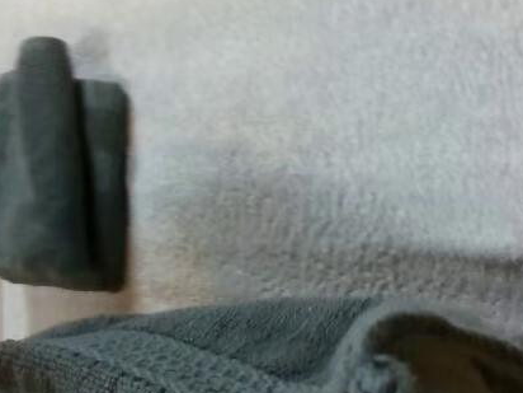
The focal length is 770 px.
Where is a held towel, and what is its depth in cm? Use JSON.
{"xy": [39, 168], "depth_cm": 50.8}
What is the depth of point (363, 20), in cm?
41.6
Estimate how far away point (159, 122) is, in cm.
53.2
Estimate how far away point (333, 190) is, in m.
0.430
